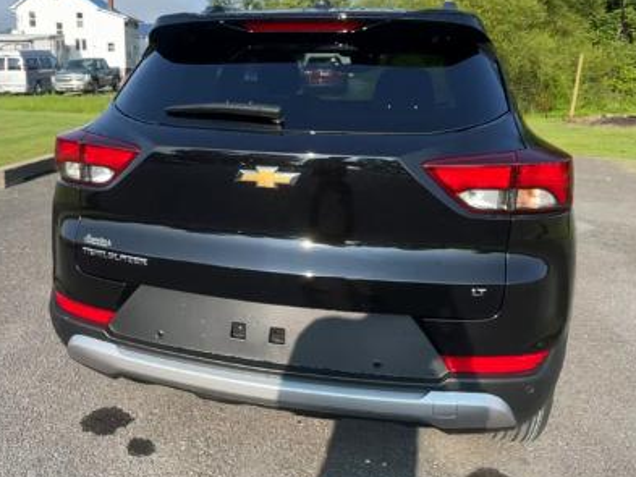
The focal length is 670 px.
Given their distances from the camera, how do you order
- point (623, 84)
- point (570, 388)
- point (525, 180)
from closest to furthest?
point (525, 180) < point (570, 388) < point (623, 84)

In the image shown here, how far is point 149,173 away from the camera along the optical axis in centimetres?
235

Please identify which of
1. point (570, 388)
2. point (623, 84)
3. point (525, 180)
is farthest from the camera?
point (623, 84)

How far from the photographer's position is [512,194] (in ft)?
7.03

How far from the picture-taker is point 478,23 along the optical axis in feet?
8.40

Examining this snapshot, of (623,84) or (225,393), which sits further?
(623,84)

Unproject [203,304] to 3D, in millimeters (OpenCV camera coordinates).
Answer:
(-398, 229, 2317)

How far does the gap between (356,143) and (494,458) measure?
4.90 feet

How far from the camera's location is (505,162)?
2.13 meters

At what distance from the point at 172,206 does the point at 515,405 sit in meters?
1.36

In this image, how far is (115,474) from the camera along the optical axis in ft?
8.52

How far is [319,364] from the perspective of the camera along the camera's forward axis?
2.24 meters

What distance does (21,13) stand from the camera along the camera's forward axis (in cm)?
6758

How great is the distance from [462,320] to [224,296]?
80cm

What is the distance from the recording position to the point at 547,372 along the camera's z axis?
2298 mm

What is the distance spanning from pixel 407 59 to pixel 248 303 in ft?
3.55

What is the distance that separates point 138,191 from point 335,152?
0.74 meters

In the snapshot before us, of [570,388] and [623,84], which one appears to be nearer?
[570,388]

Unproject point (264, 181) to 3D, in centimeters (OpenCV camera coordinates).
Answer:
(-18, -19, 222)

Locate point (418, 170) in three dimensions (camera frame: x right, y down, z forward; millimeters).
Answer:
(323, -219, 2140)

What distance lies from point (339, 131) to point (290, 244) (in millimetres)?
414

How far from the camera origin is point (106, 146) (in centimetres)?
244
